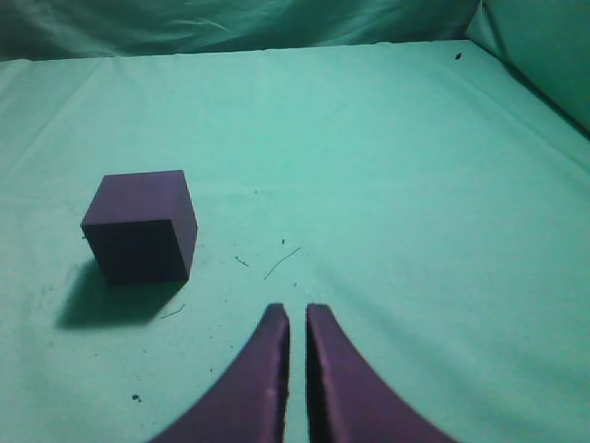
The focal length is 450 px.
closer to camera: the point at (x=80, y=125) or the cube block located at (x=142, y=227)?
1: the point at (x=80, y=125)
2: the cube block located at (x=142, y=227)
2
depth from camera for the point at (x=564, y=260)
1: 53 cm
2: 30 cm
2
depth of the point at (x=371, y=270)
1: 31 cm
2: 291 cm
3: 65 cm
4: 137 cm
1
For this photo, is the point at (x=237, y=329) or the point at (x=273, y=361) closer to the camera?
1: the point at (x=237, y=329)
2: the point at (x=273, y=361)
2
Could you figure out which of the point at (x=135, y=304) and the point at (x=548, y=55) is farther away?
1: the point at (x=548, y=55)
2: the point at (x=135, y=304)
1
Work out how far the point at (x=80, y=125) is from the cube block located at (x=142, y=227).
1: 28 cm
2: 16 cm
1
